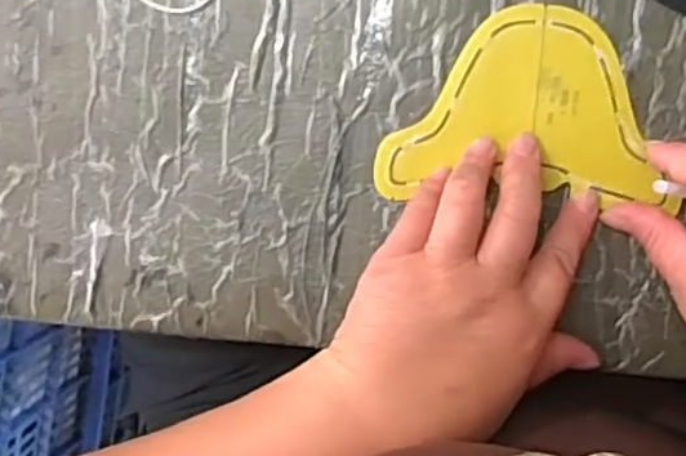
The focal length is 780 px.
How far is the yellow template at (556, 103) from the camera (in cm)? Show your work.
Edges: (374, 181), (681, 197)
True size ≈ 14.4 cm
Size in pixels = √((681 - 374)² + (197 - 181)²) = 307 px
Distance from the camera = focal length · true size / size in pixels = 780 · 14.4 / 307 = 36.6 cm
